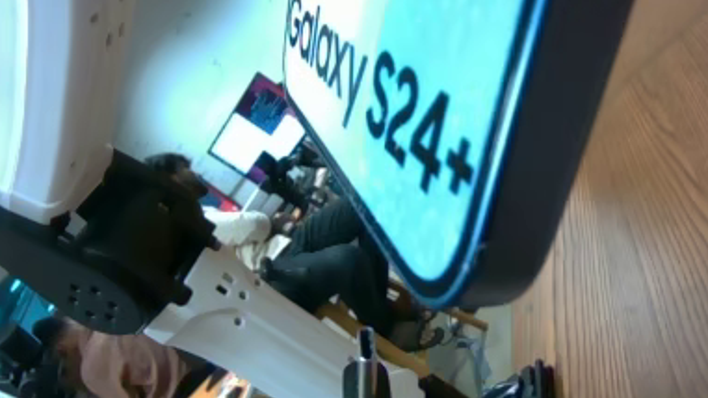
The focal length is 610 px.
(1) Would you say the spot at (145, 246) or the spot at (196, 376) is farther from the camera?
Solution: the spot at (196, 376)
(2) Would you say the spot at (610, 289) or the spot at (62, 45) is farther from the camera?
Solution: the spot at (610, 289)
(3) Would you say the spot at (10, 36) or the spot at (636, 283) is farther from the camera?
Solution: the spot at (636, 283)
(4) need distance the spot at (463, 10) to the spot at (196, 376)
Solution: 2708 millimetres
